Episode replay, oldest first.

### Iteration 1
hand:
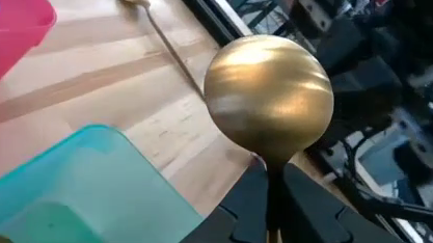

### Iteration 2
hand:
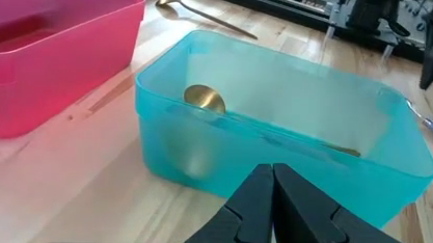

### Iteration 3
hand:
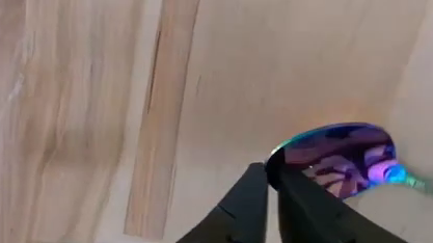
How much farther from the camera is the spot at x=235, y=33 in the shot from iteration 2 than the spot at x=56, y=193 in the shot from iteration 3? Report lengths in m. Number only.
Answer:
0.377
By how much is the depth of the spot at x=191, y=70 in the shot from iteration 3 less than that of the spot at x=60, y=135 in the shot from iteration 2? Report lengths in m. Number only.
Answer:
0.138
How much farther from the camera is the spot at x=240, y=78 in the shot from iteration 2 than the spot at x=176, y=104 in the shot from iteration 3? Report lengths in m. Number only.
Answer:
0.190
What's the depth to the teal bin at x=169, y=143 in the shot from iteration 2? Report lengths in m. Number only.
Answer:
0.212
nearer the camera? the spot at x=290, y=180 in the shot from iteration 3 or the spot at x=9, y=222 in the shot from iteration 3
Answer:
spot at x=290, y=180 in the shot from iteration 3
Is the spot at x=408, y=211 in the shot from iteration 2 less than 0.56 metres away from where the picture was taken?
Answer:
Yes
